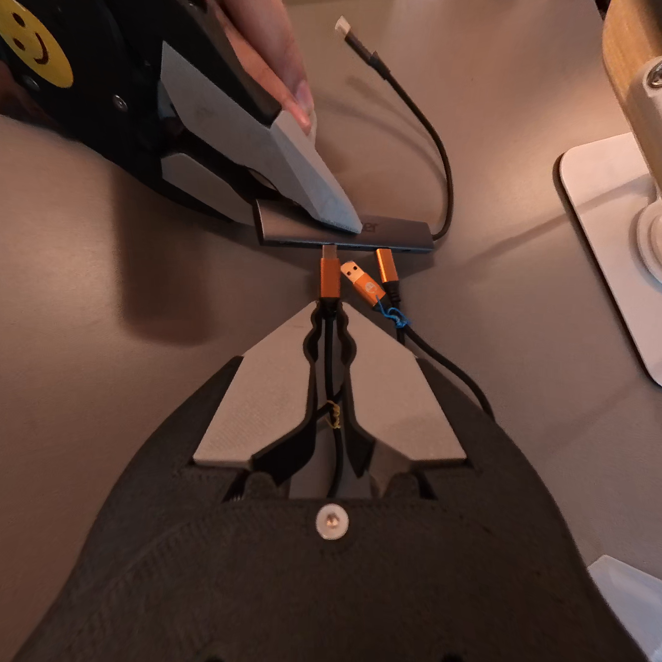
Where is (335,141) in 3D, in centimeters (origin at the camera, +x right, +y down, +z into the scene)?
(0.3, -14.1, 20.6)

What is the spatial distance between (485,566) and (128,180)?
0.239 meters

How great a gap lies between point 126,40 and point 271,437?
0.471ft

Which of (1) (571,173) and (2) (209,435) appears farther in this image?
(1) (571,173)

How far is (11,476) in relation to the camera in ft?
0.468

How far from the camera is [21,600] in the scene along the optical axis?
0.137 m

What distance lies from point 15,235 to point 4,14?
4.14 inches

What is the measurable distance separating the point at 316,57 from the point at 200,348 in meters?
0.234

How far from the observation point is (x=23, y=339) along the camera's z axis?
152mm

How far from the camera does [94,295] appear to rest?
0.161 m

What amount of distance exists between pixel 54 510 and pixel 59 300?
112mm

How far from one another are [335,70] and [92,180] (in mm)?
189

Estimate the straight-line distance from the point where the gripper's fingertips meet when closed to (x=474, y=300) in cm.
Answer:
12.4

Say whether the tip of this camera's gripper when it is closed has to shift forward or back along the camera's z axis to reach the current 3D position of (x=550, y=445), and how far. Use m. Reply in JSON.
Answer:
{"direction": "forward", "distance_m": 0.053}

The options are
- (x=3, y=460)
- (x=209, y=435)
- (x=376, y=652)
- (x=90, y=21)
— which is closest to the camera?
(x=376, y=652)

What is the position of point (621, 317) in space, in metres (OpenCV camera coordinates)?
(0.247, -0.011, 0.236)

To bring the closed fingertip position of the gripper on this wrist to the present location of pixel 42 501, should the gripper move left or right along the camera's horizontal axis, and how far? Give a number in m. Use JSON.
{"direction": "left", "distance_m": 0.149}

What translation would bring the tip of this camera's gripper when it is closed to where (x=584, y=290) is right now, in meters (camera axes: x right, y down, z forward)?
(0.212, -0.019, 0.079)

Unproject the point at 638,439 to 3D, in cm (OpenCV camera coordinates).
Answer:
(24.5, 8.6, 22.2)

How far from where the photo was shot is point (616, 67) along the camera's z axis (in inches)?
6.46

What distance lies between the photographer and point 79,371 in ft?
0.508

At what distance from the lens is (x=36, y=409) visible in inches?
5.85

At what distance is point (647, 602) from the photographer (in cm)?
16.4

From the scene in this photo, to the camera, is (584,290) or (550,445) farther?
(584,290)

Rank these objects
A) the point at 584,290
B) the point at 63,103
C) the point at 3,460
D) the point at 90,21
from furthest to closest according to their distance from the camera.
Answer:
the point at 584,290 → the point at 3,460 → the point at 63,103 → the point at 90,21

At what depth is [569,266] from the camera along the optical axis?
0.762 ft

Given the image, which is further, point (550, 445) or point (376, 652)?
point (550, 445)
